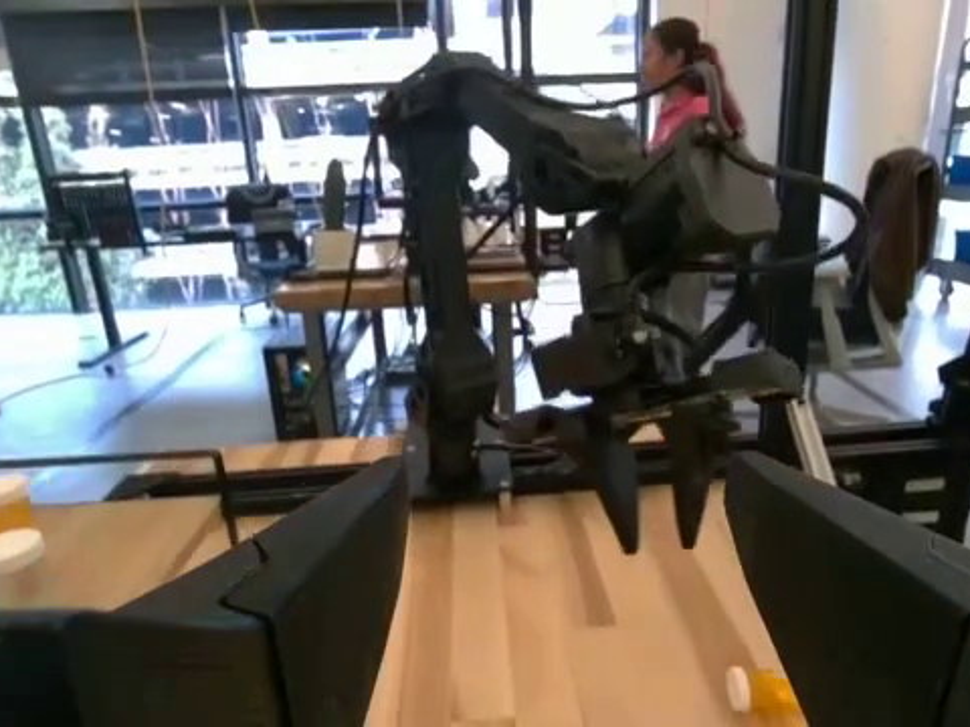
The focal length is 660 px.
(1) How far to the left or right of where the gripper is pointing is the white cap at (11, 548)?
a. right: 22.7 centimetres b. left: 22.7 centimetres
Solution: b.
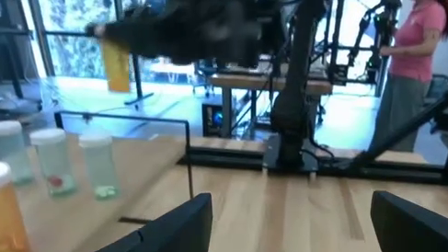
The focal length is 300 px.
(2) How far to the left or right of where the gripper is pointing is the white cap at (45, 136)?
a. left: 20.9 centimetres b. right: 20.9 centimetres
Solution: a.
